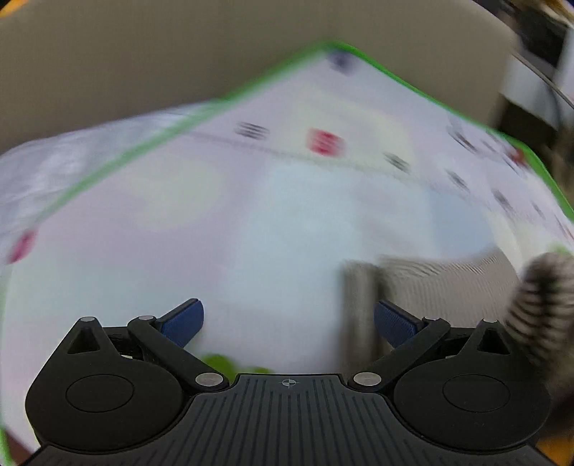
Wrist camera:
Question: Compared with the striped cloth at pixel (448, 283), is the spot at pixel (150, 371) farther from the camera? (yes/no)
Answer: no

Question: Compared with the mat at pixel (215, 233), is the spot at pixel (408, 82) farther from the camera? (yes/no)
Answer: yes

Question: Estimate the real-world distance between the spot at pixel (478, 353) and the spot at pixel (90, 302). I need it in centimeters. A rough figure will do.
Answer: 24 cm

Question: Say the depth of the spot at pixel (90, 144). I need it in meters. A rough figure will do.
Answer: 0.32 m

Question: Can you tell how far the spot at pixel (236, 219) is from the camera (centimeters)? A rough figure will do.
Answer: 24 cm

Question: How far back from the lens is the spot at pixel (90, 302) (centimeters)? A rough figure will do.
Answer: 16 cm

